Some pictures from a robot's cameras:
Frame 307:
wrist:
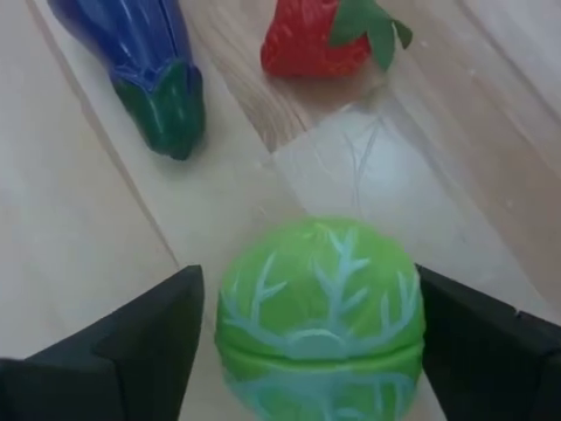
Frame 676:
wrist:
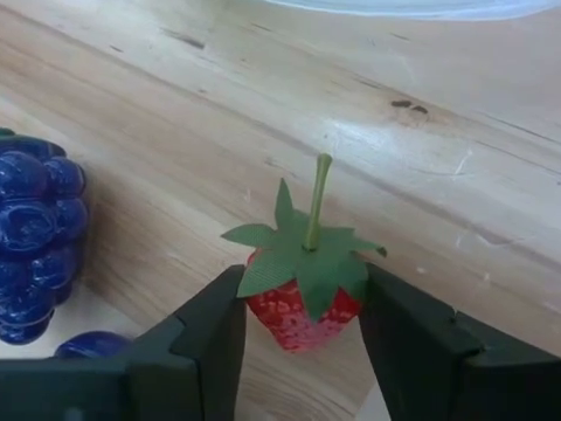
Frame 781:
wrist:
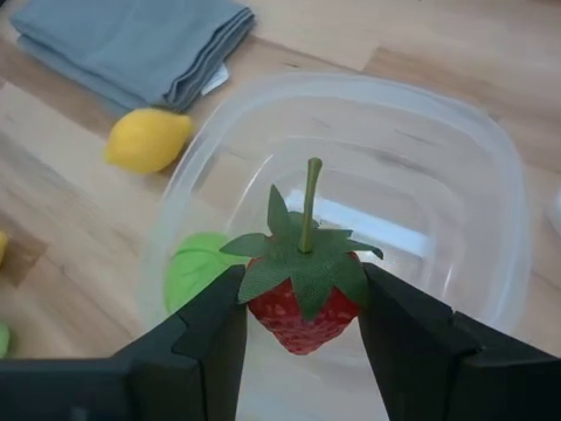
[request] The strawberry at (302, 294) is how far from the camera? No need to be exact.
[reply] Roughly 92 millimeters
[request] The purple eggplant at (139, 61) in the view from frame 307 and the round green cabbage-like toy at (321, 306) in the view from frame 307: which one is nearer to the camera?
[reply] The round green cabbage-like toy
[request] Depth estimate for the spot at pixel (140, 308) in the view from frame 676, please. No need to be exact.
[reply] Roughly 127 millimeters
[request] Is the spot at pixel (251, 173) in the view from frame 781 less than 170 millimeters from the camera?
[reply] No
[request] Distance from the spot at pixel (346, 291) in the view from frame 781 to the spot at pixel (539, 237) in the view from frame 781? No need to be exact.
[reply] Roughly 156 millimeters
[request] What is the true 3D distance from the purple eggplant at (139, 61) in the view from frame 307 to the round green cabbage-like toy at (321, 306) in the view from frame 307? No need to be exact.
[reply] Roughly 81 millimeters
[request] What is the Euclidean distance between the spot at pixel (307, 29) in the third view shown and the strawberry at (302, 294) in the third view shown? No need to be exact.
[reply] Roughly 250 millimeters
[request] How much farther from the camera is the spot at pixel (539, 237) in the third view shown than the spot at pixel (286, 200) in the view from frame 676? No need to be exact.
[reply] 79 millimeters
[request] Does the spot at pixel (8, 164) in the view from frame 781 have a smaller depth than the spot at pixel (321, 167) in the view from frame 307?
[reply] No
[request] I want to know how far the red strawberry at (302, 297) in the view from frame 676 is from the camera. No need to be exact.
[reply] Roughly 91 millimeters
